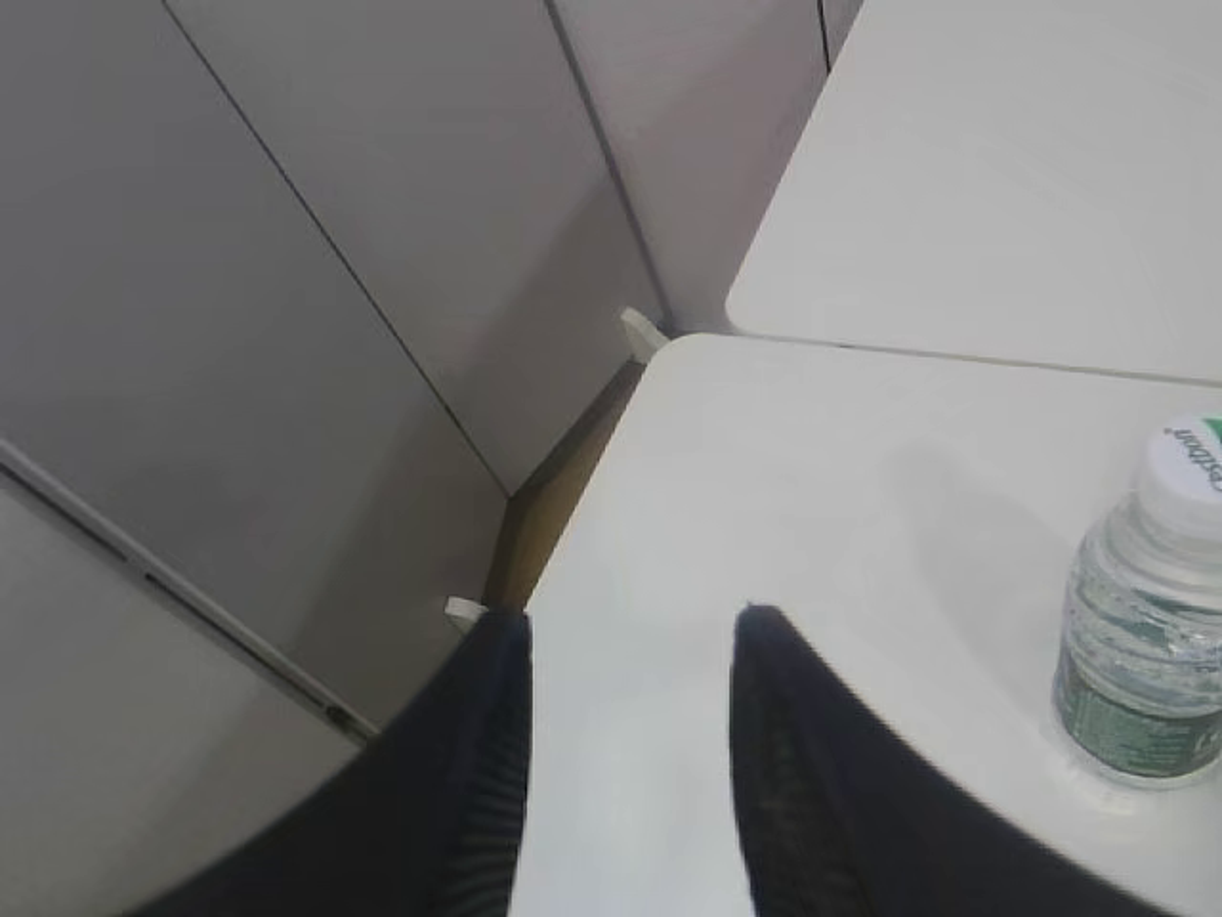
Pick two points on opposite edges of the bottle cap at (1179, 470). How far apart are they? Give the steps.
True size ≈ 3.0 cm
Edge pixels: (1179, 419), (1179, 533)
Apparent size = 533 − 419 = 114 px
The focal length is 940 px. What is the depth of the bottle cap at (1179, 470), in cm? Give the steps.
Depth = focal length × true size / apparent size = 940 × 3.0 / 114 = 24.7 cm
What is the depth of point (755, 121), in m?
1.198
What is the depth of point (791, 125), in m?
1.179
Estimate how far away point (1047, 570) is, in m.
0.421
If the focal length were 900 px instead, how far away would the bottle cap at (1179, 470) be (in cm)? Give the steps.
Depth = focal length × true size / apparent size = 900 × 3.0 / 114 = 23.7 cm
